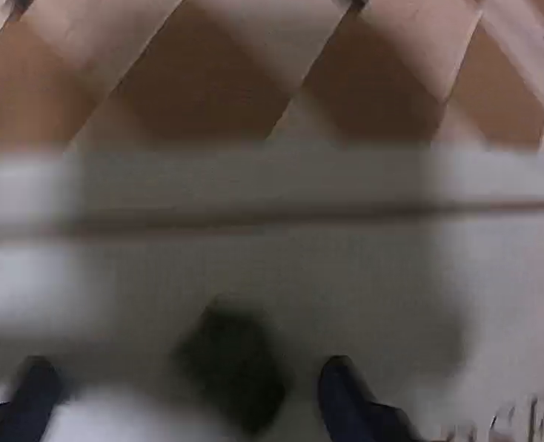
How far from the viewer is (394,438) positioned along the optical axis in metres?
0.083

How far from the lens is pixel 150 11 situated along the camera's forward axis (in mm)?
138

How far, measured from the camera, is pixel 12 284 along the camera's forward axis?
11.5 cm

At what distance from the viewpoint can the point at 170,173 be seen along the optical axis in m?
0.131

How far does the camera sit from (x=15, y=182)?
0.119m

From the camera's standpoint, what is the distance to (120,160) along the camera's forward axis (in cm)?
12.8

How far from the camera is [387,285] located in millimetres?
142

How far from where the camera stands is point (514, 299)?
0.155 meters

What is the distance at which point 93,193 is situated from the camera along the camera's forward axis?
12.4 cm
